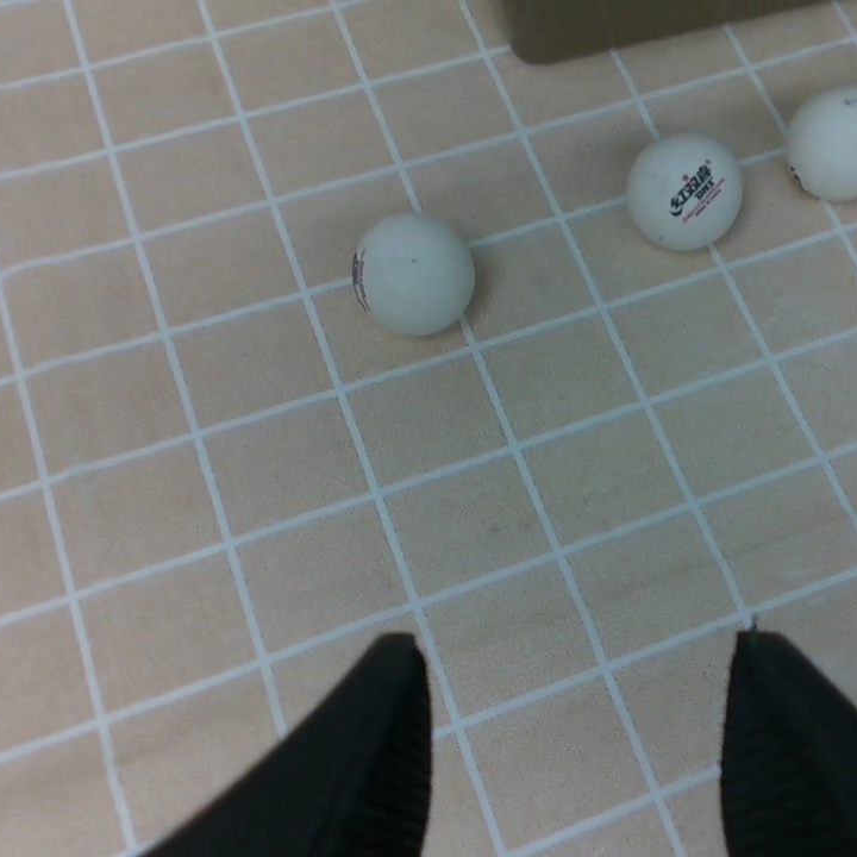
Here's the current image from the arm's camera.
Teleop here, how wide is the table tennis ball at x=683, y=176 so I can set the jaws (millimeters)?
Somewhere near 39 millimeters.
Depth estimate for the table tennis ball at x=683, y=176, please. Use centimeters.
Estimated at 35.7 centimeters.
